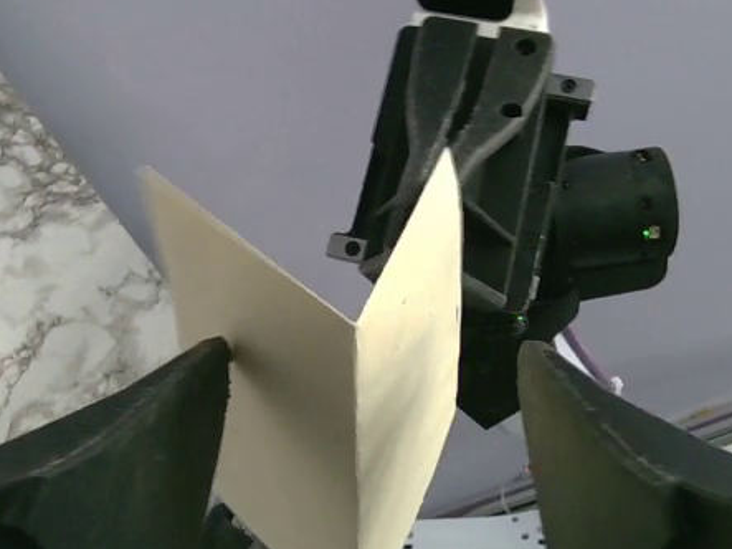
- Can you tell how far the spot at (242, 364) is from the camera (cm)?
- Somewhere near 15.2 cm.
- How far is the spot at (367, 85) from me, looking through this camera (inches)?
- The spot at (367, 85) sits about 25.5 in away.
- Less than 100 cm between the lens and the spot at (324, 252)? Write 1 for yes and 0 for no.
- 1
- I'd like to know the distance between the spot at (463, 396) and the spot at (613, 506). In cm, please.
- 26.7 cm or so.
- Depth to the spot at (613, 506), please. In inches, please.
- Roughly 3.1 in from the viewpoint.
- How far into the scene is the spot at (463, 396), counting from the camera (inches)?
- 13.5 in.
